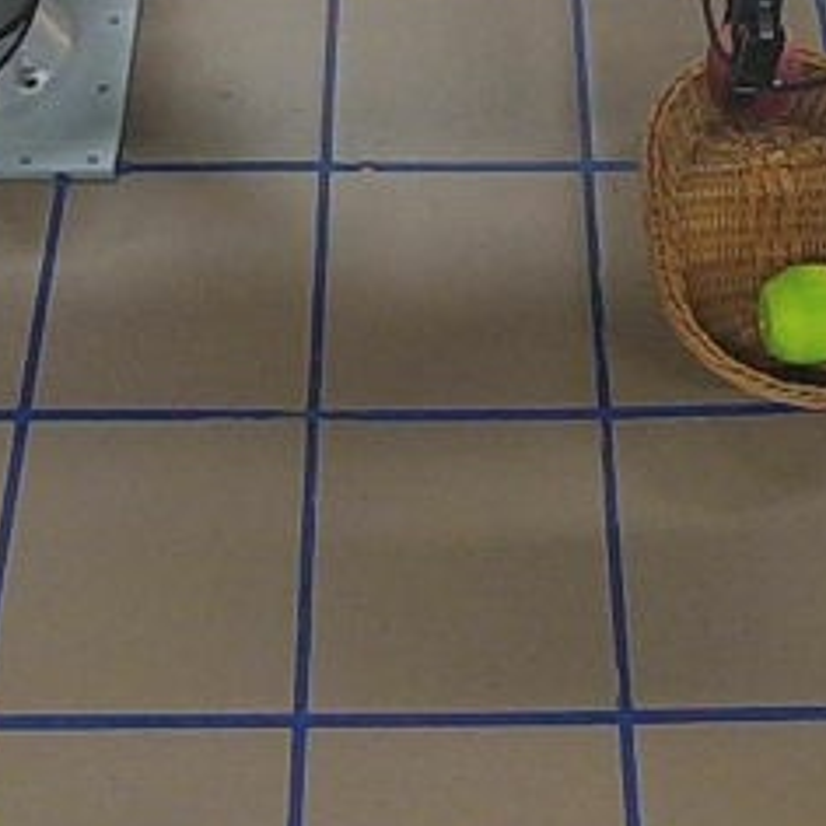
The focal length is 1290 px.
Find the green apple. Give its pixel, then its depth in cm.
(810, 313), 100.5 cm
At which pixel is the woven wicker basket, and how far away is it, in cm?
(799, 250), 111.8 cm
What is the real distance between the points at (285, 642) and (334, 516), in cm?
10.3
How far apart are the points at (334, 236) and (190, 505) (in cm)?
26.7
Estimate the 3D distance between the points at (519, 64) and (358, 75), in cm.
15.5
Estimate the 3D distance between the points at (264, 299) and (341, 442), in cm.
14.9
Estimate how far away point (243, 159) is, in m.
1.19
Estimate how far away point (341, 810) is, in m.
0.92
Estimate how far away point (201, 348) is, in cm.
109.5
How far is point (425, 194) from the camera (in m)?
1.17
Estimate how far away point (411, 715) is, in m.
0.95
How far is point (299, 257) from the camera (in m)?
1.14
